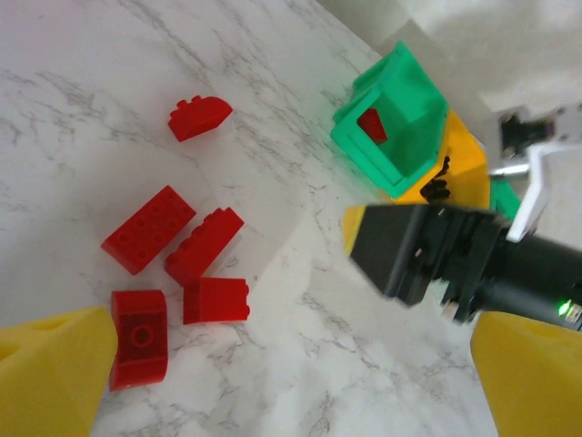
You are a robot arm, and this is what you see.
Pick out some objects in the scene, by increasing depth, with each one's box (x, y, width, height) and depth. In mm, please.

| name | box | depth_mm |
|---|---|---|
| black toy piece | [351, 205, 231, 125] | 199 |
| red toy brick | [109, 290, 59, 101] | 233 |
| red toy brick | [101, 186, 95, 89] | 244 |
| red toy brick | [184, 278, 66, 46] | 253 |
| red toy brick | [165, 208, 79, 78] | 259 |
| red toy brick | [168, 96, 65, 46] | 298 |
| red toy brick | [357, 108, 30, 36] | 466 |
| green plastic bin | [331, 42, 117, 156] | 536 |
| yellow plastic bin | [394, 110, 96, 99] | 556 |

